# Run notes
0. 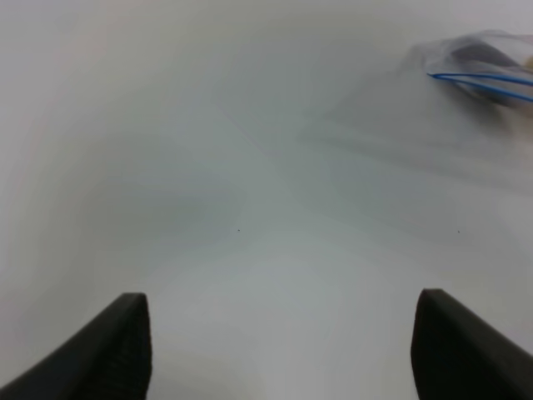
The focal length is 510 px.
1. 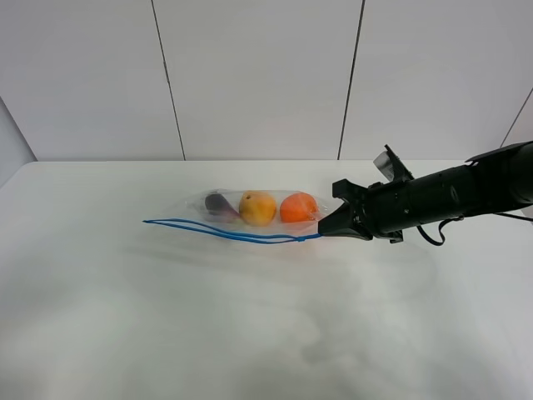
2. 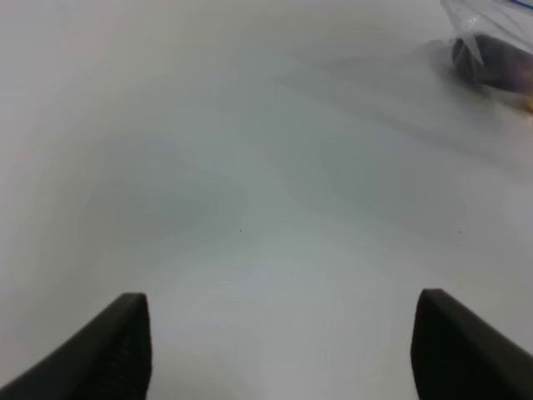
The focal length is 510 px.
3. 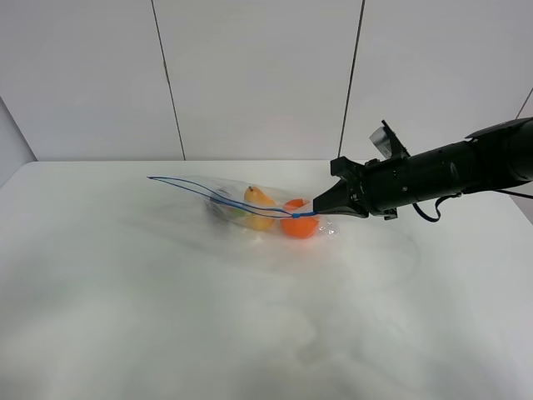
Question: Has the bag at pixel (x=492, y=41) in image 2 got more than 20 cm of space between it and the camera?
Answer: yep

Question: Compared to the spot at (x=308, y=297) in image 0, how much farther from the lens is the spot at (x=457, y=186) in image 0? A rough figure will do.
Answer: approximately 6 cm

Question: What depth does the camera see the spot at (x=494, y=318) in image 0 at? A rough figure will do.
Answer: approximately 30 cm

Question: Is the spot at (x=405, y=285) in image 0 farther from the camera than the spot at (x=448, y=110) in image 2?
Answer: nope

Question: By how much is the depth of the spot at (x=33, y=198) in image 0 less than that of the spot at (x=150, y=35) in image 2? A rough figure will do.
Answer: 12 cm

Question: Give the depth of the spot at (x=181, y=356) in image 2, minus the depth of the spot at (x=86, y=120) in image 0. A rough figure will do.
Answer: -11 cm

